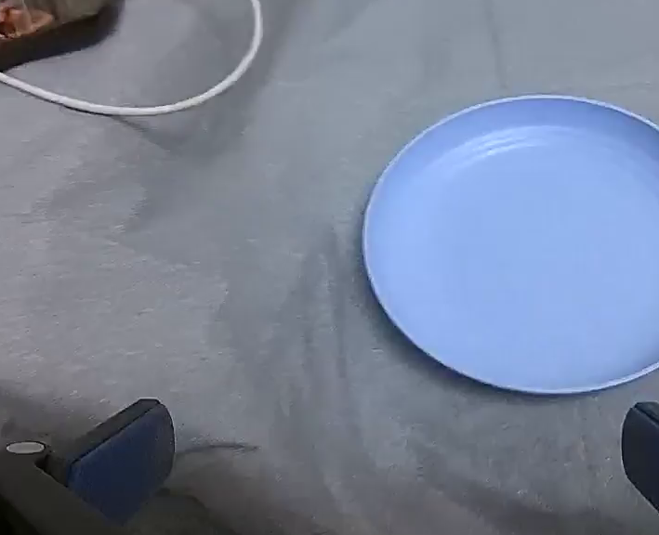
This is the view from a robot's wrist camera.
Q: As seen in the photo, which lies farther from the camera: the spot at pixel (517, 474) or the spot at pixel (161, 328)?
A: spot at pixel (517, 474)
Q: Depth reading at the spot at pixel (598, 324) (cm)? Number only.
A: 33.4
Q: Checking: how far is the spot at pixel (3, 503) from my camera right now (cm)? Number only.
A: 8.4
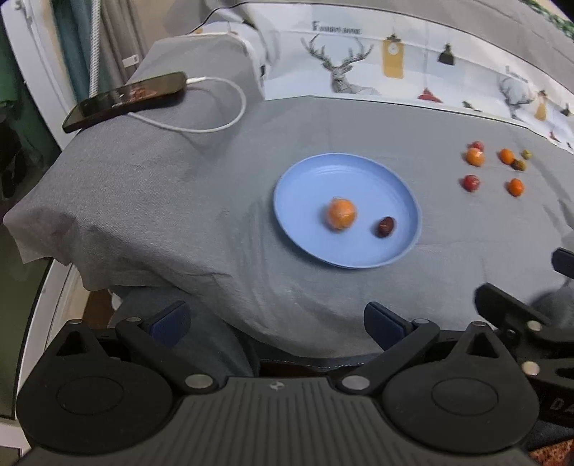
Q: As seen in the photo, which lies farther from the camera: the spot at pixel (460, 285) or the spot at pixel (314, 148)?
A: spot at pixel (314, 148)
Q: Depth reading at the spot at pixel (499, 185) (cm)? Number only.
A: 39.5
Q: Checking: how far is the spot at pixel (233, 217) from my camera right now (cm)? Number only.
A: 27.6
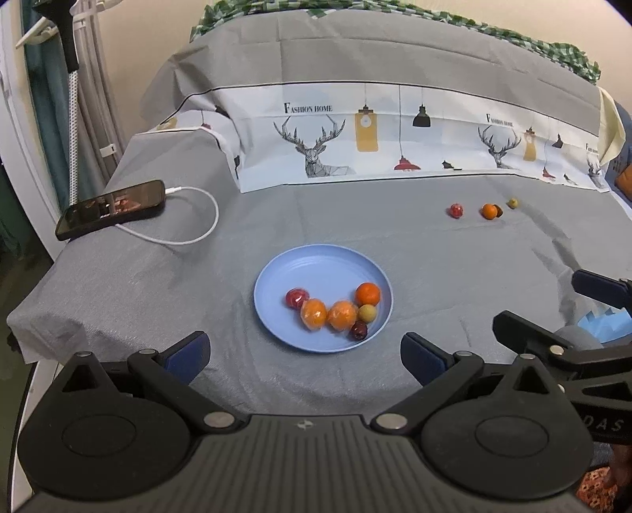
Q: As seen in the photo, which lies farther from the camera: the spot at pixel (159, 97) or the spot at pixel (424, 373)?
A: spot at pixel (159, 97)
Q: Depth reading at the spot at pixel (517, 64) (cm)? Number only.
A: 60.5
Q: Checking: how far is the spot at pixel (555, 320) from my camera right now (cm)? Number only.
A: 37.8
